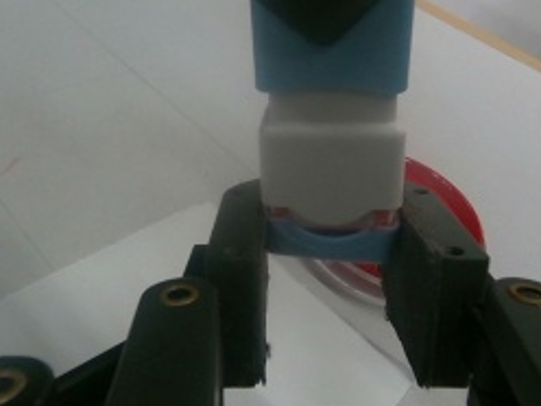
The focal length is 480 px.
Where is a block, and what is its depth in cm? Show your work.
Location: (330, 160)
Edges: (260, 160), (404, 160)
Apparent size = 404 - 260 = 144 px
Actual size ≈ 2.6 cm
Depth = focal length * actual size / apparent size = 480 * 2.6 / 144 = 8.7 cm
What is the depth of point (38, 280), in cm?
14.9
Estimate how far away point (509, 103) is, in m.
0.329
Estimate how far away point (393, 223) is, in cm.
8.9
